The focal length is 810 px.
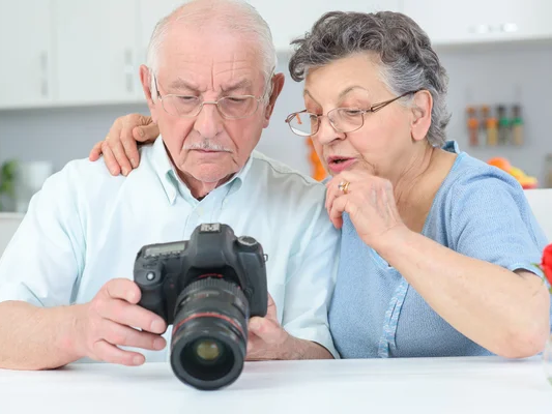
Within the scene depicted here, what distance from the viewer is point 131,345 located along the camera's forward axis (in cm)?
104

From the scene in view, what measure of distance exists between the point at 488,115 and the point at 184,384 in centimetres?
322

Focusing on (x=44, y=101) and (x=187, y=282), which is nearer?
(x=187, y=282)

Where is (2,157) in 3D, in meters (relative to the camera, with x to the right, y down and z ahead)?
(-1.47, -0.27, 4.36)

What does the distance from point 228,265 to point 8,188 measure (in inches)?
135

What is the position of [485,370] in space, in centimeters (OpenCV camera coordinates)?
(27, 21, 106)

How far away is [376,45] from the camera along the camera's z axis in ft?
4.43

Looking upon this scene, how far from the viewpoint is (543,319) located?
108 centimetres

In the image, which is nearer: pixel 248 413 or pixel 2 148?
pixel 248 413

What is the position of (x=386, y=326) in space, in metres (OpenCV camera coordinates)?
(0.18, 0.20, 1.33)

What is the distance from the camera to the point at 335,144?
4.53 ft

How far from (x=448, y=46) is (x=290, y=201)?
250 cm

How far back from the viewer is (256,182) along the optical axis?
155 centimetres

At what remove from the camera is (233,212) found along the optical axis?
1516mm

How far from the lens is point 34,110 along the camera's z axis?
169 inches

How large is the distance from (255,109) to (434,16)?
249cm

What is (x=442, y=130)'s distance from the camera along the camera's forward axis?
1.48 m

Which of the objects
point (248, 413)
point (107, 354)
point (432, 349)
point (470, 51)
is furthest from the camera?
point (470, 51)

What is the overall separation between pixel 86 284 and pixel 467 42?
8.89ft

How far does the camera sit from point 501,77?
3.91m

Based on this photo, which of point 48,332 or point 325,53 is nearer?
point 48,332

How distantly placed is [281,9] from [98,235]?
2588 millimetres

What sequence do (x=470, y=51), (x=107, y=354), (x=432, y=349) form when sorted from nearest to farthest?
(x=107, y=354) < (x=432, y=349) < (x=470, y=51)
